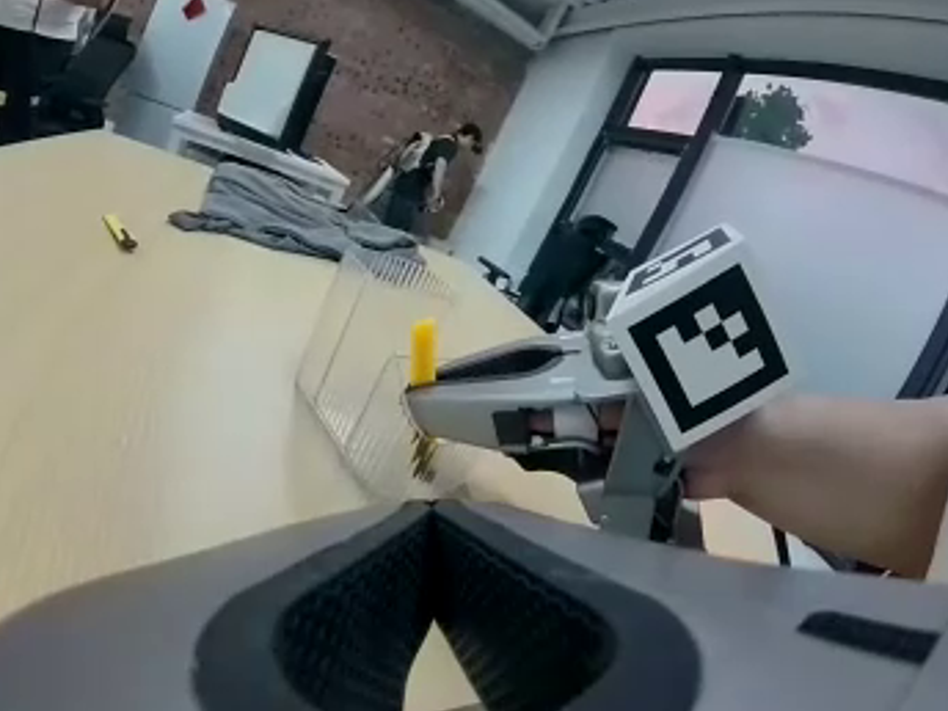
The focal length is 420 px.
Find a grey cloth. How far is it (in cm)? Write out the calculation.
Location: (301, 216)
Edge pixels: (205, 195), (413, 239)
Apparent size = sqrt((413 - 205)**2 + (239 - 195)**2) = 213 px
Actual size ~ 35.8 cm
Distance from the camera = focal length * actual size / apparent size = 420 * 35.8 / 213 = 70.6 cm
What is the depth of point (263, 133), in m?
1.526
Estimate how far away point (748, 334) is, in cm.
14.5
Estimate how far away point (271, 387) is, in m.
0.309
